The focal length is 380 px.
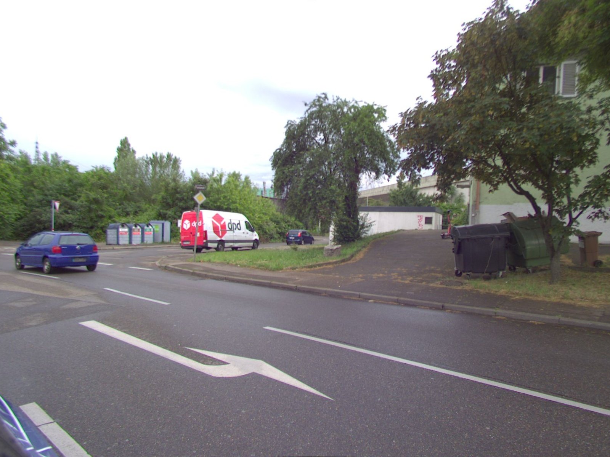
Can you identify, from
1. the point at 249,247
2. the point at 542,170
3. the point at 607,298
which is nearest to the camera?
the point at 607,298

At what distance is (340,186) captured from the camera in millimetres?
16545

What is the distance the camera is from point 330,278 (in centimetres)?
1108

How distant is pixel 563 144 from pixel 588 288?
10.5 feet

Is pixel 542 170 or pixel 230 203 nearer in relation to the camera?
pixel 542 170

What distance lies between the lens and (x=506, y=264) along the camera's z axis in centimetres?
966

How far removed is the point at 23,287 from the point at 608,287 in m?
14.3

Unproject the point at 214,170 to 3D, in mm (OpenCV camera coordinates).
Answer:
(-11149, -7070, 47416)

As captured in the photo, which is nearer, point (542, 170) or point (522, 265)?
point (542, 170)

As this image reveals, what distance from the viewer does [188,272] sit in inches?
531

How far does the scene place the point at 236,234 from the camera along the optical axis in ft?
84.6

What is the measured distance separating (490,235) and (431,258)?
12.6ft

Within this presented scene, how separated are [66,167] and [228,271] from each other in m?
38.5

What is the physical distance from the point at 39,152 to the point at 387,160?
47907 mm

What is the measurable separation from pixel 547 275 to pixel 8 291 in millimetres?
13670

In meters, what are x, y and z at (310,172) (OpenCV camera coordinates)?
(0.23, -2.34, 16.23)

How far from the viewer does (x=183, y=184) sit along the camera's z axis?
37948 mm

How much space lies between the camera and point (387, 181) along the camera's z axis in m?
19.5

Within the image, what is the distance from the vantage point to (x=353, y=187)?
18529mm

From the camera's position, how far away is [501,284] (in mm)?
9171

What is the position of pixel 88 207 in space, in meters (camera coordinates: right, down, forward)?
(-19.68, -1.84, 35.10)

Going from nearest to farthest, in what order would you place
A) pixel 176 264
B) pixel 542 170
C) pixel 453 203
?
pixel 542 170
pixel 176 264
pixel 453 203

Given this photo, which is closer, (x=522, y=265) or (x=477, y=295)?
(x=477, y=295)
